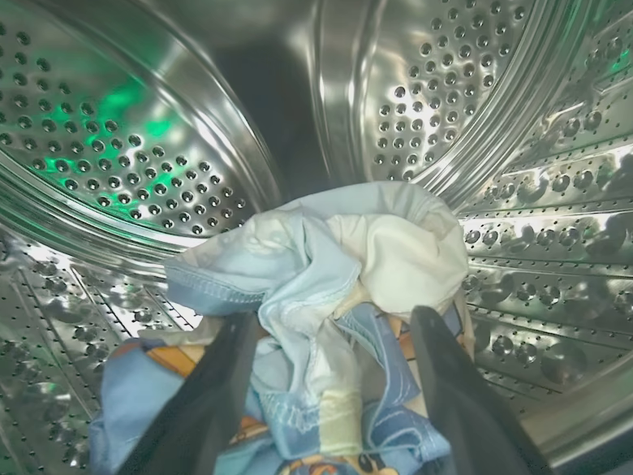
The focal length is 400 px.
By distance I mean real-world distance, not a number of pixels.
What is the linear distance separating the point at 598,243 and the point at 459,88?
15.8 centimetres

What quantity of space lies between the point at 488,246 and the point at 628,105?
0.129m

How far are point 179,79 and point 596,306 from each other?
31.2 centimetres

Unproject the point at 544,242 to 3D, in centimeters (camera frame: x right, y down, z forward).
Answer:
(15.9, 0.3, 26.8)

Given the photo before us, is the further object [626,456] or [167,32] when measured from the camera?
[167,32]

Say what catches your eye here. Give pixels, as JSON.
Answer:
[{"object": "drum", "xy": [71, 127]}]

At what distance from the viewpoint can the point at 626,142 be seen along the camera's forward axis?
0.232m

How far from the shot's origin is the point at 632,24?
0.745 feet

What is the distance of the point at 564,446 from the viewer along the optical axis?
12.3 cm

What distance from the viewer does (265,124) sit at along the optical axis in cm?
31.4

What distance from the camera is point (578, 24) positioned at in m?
0.258

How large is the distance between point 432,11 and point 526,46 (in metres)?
0.075

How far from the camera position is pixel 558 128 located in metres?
0.278

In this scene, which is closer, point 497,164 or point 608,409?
point 608,409

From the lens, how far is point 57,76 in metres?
0.280

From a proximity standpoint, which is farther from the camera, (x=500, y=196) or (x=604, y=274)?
(x=500, y=196)

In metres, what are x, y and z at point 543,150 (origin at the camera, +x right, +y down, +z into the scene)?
(0.169, -0.065, 0.287)

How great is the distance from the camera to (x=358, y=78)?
0.309m
